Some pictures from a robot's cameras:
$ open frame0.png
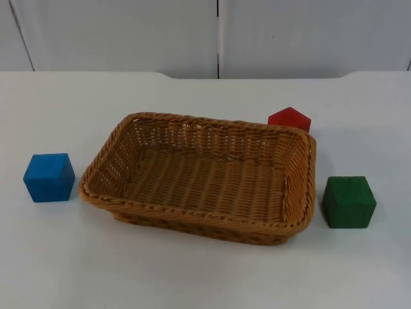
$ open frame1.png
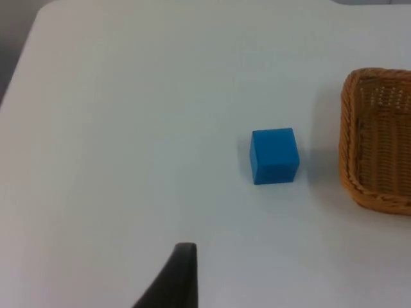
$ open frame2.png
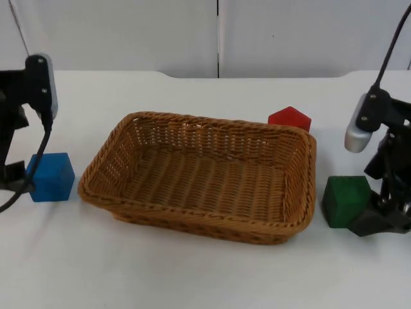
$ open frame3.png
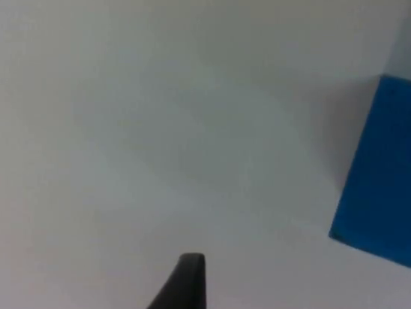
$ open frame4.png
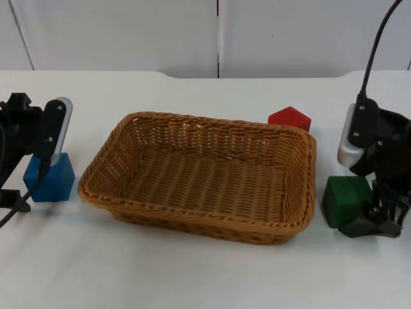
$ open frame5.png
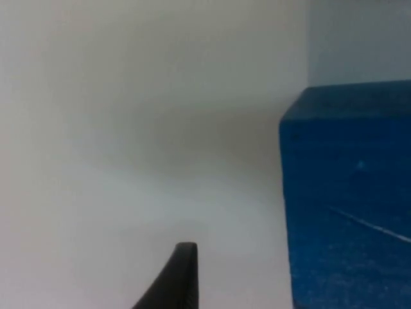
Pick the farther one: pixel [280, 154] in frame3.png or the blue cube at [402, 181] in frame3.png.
pixel [280, 154] in frame3.png
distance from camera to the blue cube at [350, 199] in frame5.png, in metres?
0.085m
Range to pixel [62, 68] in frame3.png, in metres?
0.222m
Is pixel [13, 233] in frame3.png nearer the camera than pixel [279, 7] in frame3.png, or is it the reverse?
pixel [279, 7] in frame3.png
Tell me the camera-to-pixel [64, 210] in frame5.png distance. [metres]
0.187m
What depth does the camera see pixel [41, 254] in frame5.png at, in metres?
0.203m
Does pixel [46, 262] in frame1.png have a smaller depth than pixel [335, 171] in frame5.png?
no
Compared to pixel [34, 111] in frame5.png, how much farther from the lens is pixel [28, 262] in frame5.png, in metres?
0.035m
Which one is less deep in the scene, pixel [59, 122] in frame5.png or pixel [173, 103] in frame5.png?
pixel [173, 103] in frame5.png
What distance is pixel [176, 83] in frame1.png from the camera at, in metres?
0.580m
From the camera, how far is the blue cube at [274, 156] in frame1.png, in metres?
0.449m
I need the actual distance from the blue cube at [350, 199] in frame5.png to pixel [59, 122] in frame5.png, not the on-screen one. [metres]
0.130m
